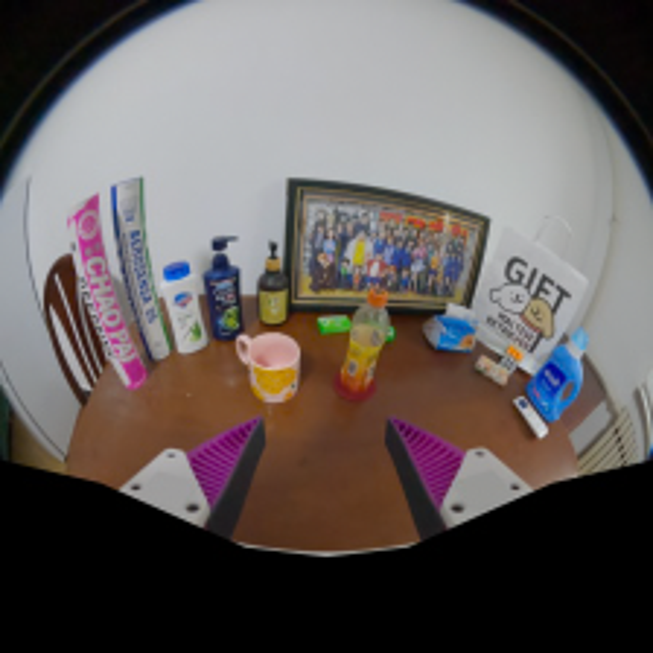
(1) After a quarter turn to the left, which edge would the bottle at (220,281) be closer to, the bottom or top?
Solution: Bottom.
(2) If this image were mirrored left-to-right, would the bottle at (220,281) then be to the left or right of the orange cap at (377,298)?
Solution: Right.
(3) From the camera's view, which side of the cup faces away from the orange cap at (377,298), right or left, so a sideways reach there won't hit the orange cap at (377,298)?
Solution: Left.
